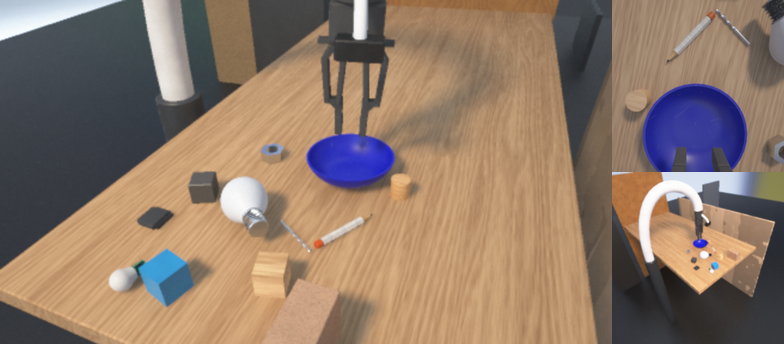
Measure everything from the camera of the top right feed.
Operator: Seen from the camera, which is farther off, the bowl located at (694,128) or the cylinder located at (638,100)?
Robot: The bowl.
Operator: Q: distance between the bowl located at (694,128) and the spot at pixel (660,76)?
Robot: roughly 8.6 cm
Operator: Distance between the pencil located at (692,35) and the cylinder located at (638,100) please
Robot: I get 10.7 cm.
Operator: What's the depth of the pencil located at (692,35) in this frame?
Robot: About 18.4 cm.
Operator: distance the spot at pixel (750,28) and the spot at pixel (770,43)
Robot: Best guess: 3.9 cm.
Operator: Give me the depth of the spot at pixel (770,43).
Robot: Around 17.9 cm.
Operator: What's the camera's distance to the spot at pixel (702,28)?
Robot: 18.7 cm, roughly.
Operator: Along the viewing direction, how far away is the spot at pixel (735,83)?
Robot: Roughly 20.2 cm.
